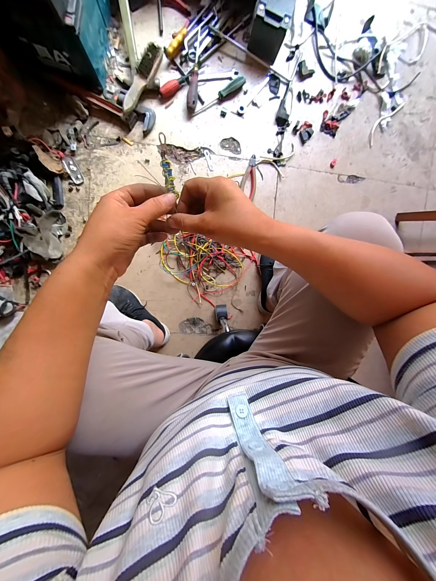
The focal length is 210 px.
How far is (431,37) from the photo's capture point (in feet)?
2.337

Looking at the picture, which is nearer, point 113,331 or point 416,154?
point 113,331

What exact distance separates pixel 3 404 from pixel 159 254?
543 millimetres

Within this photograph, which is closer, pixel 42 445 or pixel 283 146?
pixel 42 445

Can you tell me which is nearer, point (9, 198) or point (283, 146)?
point (9, 198)

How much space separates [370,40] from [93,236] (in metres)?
1.105

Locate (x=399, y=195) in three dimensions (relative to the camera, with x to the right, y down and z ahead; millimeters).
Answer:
(671, -350, 766)

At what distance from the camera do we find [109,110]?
61.1 cm

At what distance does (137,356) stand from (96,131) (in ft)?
2.267

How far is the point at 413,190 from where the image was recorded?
30.18 inches

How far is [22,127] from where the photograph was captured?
560 millimetres

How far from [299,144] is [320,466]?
85.7cm

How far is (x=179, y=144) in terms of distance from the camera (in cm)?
65.8

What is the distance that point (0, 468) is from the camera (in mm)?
172

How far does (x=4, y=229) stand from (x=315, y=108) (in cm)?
102.0

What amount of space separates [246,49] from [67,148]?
0.634m

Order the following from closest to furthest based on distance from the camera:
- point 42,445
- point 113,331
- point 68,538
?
point 68,538 → point 42,445 → point 113,331

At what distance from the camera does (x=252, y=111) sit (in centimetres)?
67.7

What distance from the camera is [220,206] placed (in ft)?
0.769

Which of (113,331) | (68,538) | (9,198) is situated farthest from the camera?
(9,198)

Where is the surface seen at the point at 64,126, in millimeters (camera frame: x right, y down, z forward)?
(-442, -472, 597)

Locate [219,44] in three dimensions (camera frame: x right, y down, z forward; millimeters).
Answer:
(5, -756, 634)

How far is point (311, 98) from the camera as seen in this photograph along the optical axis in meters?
0.692
